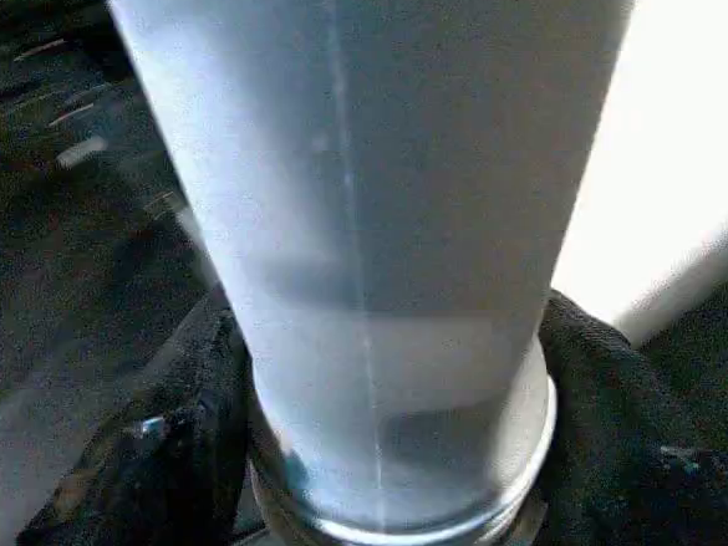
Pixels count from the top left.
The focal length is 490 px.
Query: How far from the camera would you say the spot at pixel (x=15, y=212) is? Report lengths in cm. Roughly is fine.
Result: about 21 cm
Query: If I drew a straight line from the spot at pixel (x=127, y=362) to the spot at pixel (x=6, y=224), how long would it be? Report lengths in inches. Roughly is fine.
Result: about 4 in
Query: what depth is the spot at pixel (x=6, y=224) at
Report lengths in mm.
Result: about 205 mm
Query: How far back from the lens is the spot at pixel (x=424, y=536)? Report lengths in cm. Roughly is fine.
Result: about 8 cm
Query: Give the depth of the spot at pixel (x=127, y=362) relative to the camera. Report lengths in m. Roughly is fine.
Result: about 0.15 m
